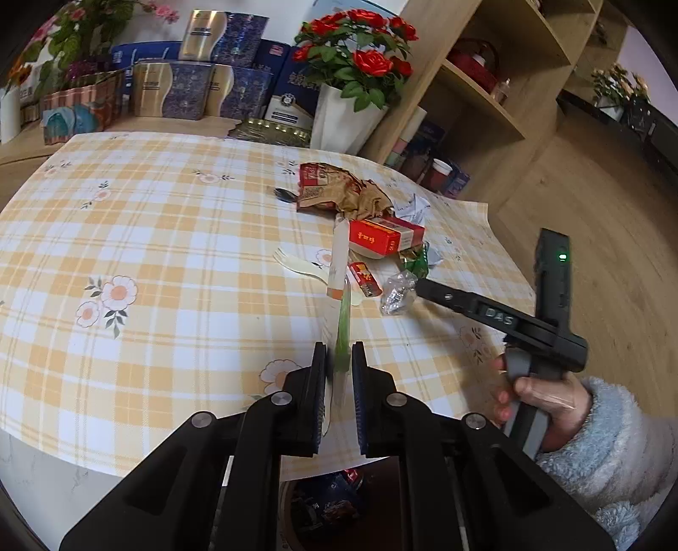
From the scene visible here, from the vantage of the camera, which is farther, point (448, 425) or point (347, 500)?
point (347, 500)

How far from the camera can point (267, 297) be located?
9.79 inches

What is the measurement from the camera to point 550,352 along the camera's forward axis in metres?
0.15

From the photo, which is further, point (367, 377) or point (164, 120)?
point (164, 120)

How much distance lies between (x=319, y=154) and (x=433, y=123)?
62.4cm

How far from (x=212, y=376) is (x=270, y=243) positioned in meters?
0.17

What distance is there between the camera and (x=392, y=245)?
28.3 centimetres

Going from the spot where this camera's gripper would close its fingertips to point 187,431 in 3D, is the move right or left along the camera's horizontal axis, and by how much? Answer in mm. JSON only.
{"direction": "left", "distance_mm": 40}

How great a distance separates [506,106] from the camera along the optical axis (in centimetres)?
61.4

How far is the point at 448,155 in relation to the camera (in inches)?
35.29

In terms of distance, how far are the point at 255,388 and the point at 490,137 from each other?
1.00 m

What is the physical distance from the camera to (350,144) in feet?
1.91

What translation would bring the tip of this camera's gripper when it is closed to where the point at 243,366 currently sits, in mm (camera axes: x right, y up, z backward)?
(-76, -34, -64)

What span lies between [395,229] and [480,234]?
0.54 m

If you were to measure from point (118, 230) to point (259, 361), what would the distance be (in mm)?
221

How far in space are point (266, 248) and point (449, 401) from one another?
272 mm

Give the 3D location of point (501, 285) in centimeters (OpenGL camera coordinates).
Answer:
(37.5, -0.9, -51.1)

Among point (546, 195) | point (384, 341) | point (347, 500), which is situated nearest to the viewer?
point (384, 341)

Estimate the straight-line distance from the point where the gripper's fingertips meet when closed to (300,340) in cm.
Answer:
10.9

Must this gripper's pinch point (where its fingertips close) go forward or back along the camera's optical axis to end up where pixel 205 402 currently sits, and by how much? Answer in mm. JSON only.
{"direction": "forward", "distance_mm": 32}

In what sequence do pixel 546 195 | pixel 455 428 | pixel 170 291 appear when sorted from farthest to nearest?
pixel 546 195 > pixel 170 291 > pixel 455 428

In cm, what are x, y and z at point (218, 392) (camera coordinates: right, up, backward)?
(-9.0, -8.5, -17.2)

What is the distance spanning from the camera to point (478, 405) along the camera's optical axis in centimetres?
26.2

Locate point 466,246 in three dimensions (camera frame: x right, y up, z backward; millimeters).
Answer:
(300, 81, -550)

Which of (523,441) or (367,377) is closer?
(367,377)

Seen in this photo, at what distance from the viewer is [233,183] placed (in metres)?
0.35

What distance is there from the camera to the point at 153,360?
0.16 m
